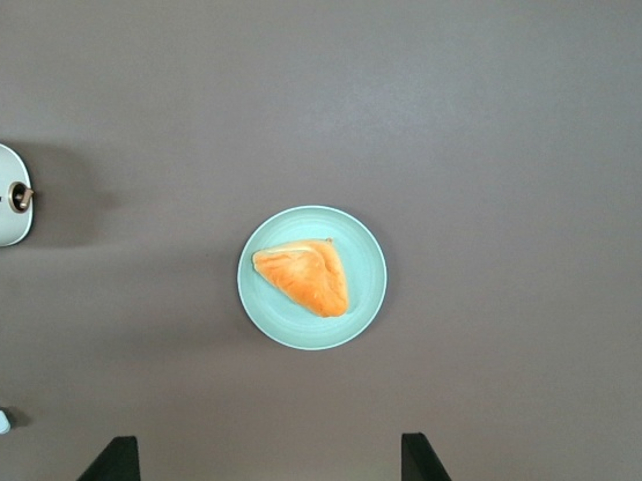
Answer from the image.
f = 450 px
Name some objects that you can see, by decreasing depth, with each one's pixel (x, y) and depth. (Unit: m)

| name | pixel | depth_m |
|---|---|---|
| light green plate | [273, 313] | 0.617 |
| bread slice | [310, 273] | 0.571 |

